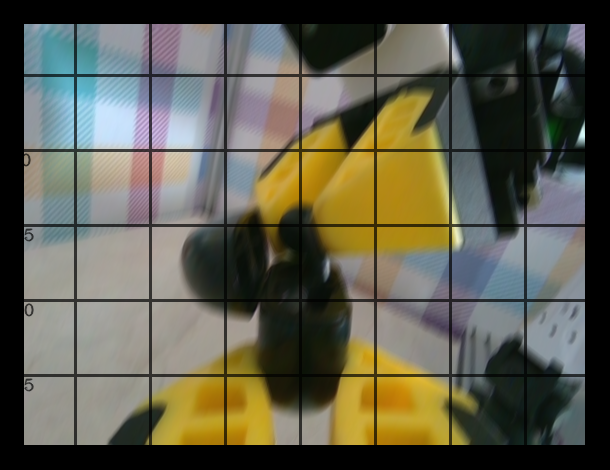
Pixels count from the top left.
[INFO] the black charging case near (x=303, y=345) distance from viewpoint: 6.6 centimetres
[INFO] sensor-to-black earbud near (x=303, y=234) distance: 9.0 centimetres
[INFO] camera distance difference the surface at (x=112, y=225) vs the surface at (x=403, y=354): 15.2 centimetres
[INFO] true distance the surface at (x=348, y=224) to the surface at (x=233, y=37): 90.0 centimetres
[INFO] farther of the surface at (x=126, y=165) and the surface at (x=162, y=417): the surface at (x=126, y=165)
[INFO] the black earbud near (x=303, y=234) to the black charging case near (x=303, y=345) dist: 3.2 centimetres
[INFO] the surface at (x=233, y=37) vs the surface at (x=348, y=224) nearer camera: the surface at (x=348, y=224)
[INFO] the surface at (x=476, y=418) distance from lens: 5.6 centimetres
